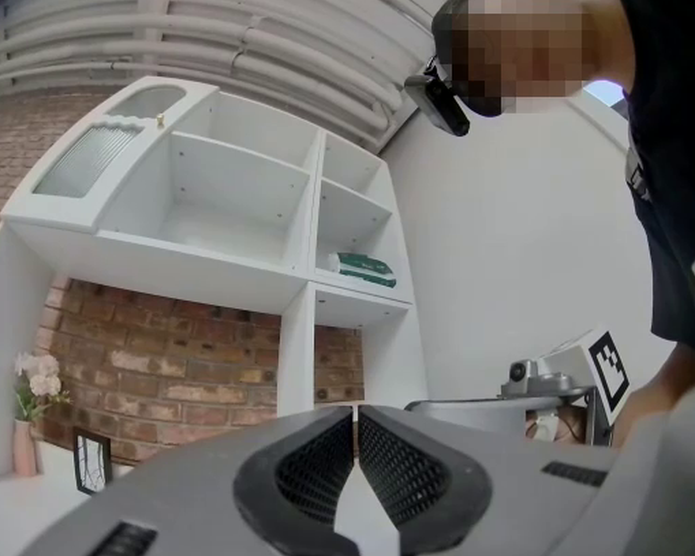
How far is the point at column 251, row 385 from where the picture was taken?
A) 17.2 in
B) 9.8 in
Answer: A
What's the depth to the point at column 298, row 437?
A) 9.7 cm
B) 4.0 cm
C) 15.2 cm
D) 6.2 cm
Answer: D
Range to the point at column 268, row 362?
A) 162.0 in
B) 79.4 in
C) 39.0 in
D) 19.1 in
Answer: D
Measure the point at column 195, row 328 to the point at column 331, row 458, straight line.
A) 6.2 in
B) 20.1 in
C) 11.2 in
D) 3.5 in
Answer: B
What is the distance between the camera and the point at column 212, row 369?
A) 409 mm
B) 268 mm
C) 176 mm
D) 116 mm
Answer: A
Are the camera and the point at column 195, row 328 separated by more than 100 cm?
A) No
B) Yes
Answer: A
